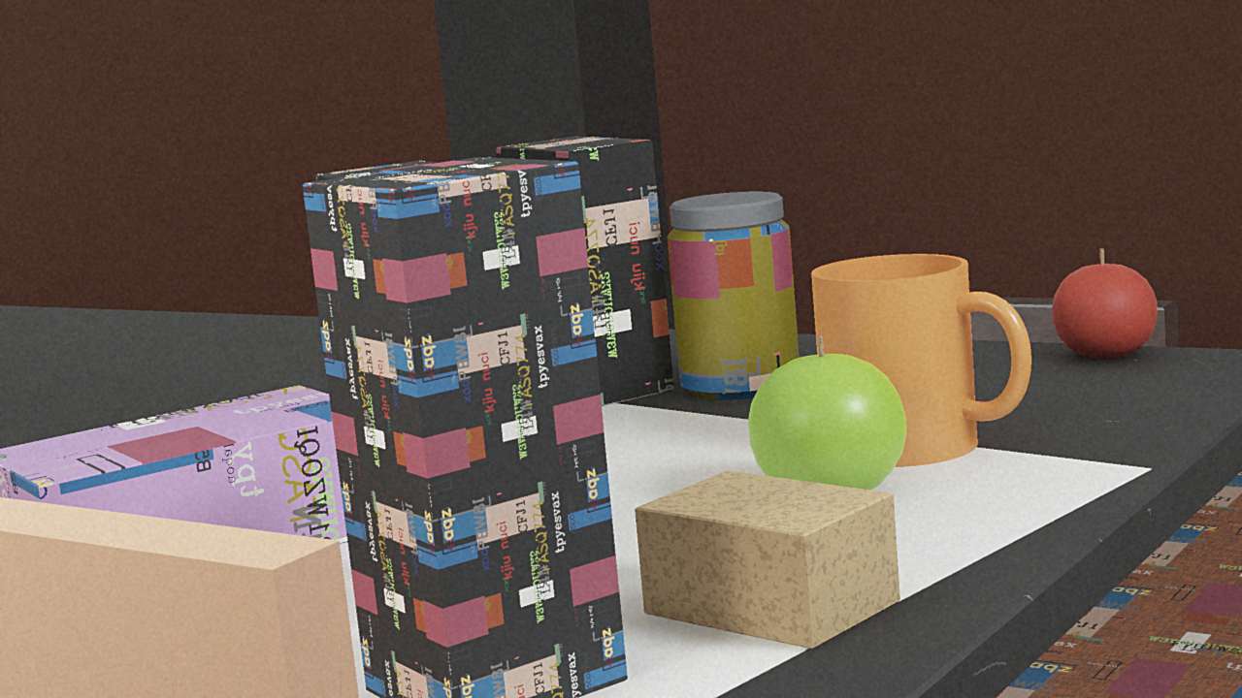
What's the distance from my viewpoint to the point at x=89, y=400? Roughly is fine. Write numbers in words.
fifty-one inches
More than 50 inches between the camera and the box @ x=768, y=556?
no
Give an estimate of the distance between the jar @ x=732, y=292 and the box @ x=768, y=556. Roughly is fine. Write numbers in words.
sixteen inches
